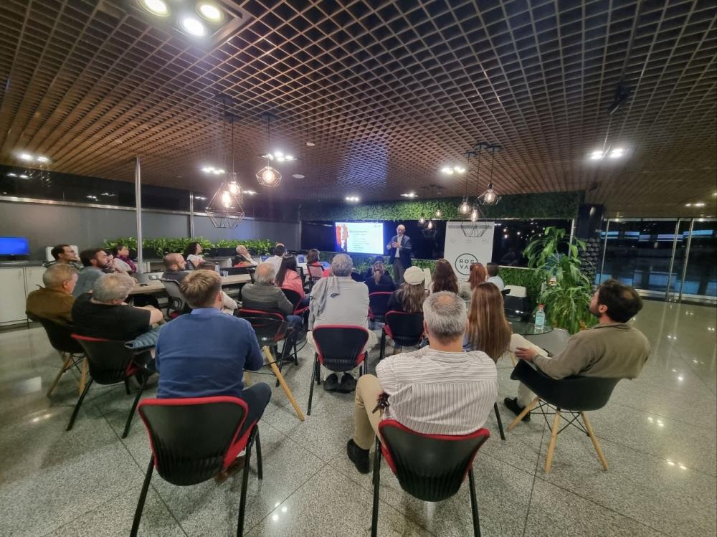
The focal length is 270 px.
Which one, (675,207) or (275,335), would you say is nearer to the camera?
(275,335)

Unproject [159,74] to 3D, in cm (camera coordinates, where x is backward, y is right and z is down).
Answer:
(-217, -157, -153)

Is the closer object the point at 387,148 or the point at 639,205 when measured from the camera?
the point at 387,148

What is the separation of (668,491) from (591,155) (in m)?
3.71

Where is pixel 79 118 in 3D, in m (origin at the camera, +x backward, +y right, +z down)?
(-2.99, -3.04, -1.63)

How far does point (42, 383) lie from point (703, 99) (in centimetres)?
640

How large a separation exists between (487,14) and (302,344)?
12.6 feet

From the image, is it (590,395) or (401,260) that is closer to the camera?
(590,395)

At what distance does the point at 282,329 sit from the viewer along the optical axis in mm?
2775

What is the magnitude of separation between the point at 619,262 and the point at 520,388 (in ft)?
36.2

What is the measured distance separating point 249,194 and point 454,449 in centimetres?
858

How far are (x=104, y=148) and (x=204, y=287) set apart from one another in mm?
4280

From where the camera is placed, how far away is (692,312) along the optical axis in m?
7.27

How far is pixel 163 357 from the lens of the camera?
1.33 meters

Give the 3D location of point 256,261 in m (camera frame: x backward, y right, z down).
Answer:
(-6.83, -2.55, -0.18)

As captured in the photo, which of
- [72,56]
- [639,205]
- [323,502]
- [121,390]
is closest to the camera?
[323,502]

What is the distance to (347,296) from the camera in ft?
8.34

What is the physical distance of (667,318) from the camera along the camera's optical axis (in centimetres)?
646

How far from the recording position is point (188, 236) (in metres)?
8.09

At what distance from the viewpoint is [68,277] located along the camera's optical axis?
245 centimetres

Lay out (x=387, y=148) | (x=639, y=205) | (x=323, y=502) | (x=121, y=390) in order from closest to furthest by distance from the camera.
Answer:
(x=323, y=502) → (x=121, y=390) → (x=387, y=148) → (x=639, y=205)

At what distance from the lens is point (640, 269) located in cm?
1062

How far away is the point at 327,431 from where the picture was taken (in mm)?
2168
